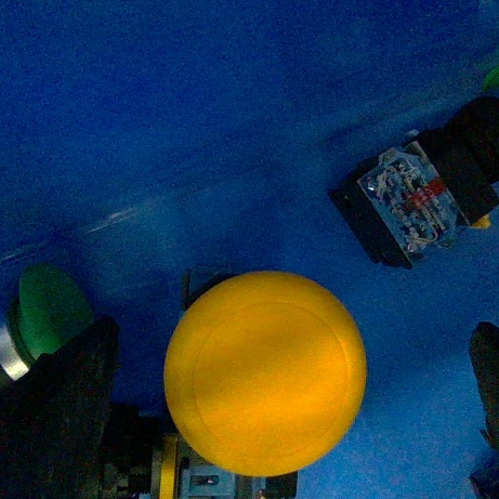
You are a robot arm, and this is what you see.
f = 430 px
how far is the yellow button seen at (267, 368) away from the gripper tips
roughly 23 mm
